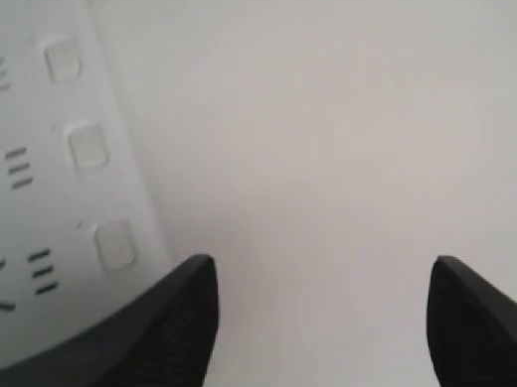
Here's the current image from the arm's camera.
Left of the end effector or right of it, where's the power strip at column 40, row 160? Left, no doubt.
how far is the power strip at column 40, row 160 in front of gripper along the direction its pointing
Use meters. Estimated 0.083m.
